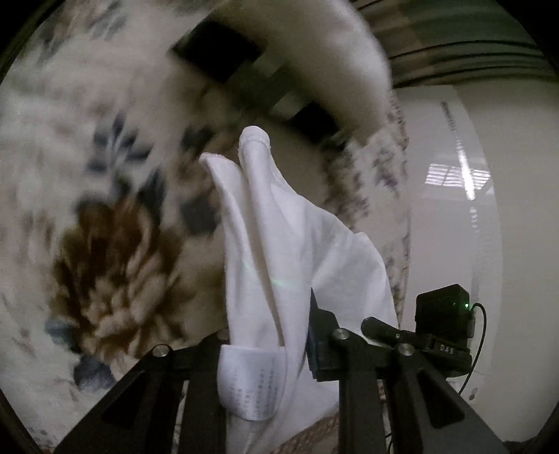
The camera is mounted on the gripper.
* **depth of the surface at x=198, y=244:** 8.4 in.
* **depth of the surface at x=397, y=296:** 27.3 in.
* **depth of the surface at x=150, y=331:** 6.5 in.
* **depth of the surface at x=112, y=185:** 5.8 in.
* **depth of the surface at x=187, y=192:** 8.1 in.
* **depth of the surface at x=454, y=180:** 29.8 in.
